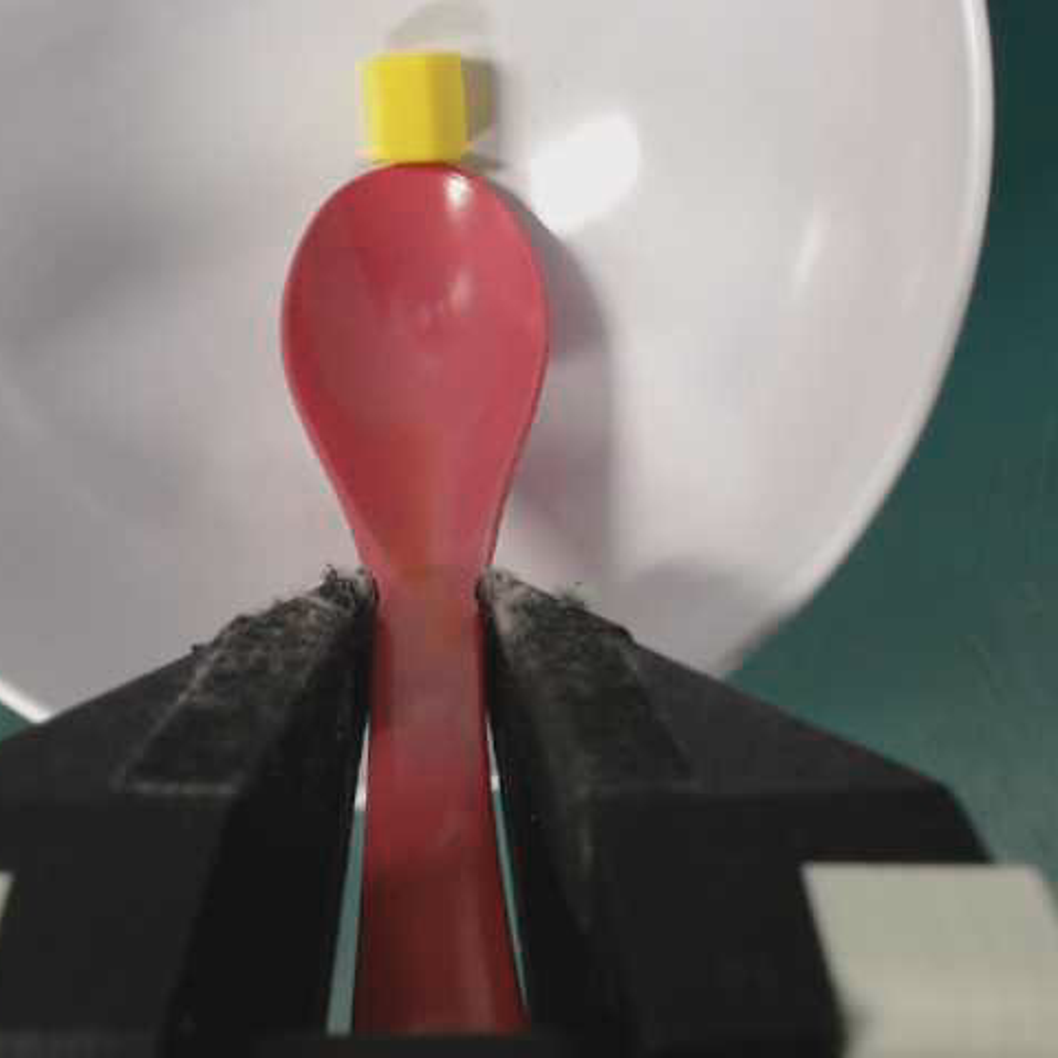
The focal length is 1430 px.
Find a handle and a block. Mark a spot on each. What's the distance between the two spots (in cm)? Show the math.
Handle: pixel (422, 730), depth ≈ 15.3 cm
Block: pixel (413, 106), depth ≈ 20.6 cm
Offset across the image ≈ 8.3 cm
Depth offset = 20.6 - 15.3 = 5.3 cm
Distance = sqrt(offset across the image^2 + depth offset^2) = sqrt(8.3^2 + 5.3^2) = 9.8 cm
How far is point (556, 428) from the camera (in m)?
0.204
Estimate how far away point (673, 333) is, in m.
0.200
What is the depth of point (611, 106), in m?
0.206
